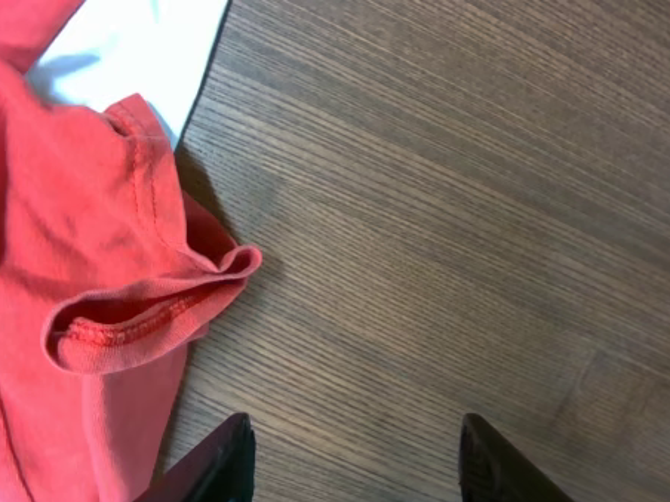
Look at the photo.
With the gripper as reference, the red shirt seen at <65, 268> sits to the left.
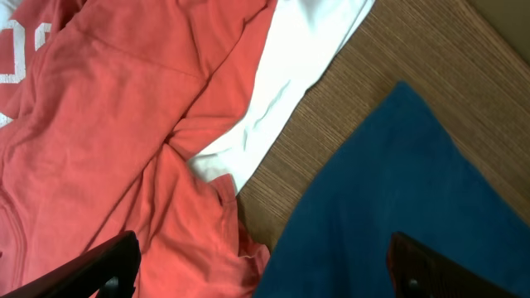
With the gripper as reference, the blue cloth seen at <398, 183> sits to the right.
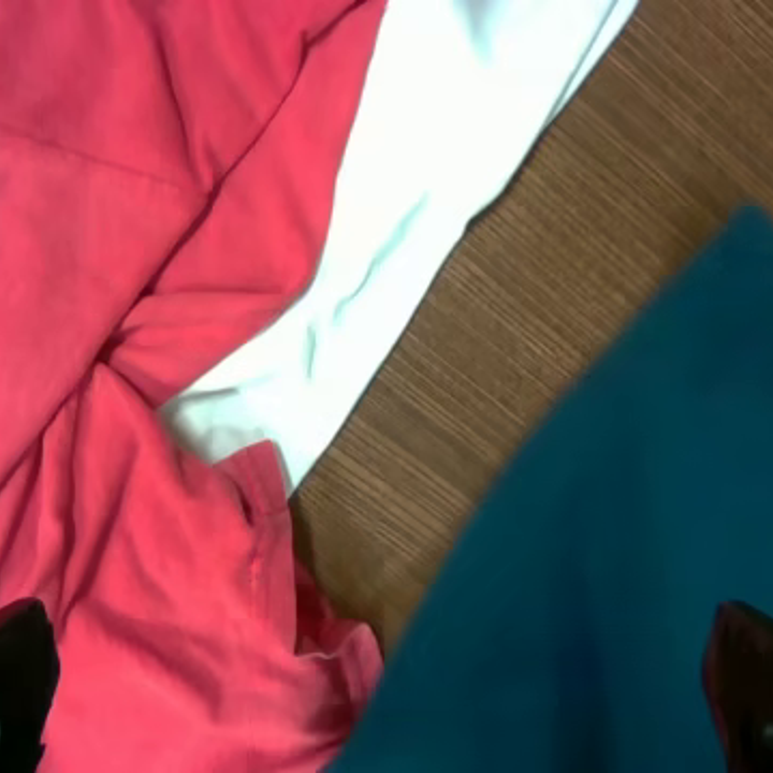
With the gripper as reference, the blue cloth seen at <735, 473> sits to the right.
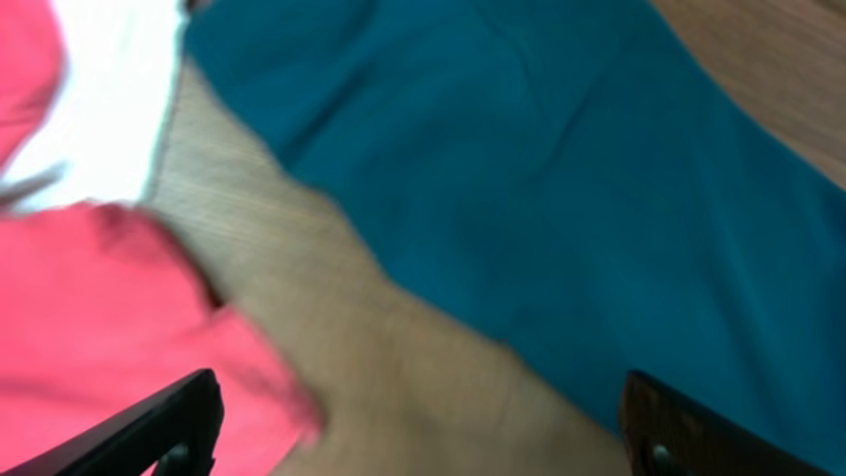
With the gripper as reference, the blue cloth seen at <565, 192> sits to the right.
